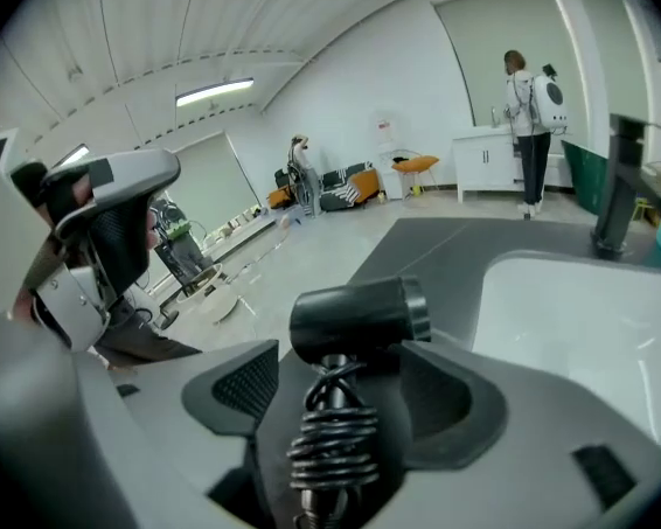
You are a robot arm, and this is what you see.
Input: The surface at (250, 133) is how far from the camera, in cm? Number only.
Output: 327.4
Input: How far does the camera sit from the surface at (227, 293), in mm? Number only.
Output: 1714
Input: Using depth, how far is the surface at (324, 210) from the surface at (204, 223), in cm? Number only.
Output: 256.8
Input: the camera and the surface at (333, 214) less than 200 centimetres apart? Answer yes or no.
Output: no
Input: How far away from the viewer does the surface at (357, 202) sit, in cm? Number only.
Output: 256.7
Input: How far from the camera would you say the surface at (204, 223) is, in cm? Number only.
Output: 327.7
